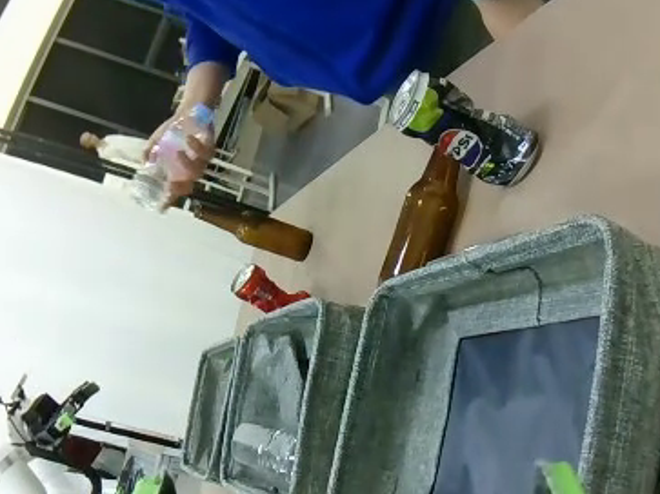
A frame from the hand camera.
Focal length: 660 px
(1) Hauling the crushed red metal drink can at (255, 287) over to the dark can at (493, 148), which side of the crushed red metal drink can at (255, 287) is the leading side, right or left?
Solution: right
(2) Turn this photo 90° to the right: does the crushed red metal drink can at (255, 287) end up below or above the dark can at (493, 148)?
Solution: above
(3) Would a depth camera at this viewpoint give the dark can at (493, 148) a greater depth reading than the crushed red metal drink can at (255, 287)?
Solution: no
